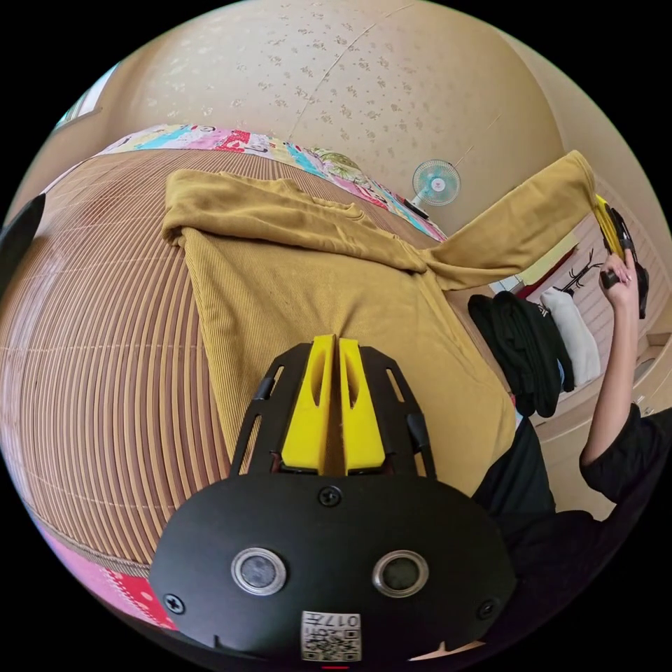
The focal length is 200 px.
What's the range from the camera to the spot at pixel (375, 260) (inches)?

14.5

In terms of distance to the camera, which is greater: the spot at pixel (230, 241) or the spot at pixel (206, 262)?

spot at pixel (230, 241)

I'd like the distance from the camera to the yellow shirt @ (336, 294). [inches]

9.7

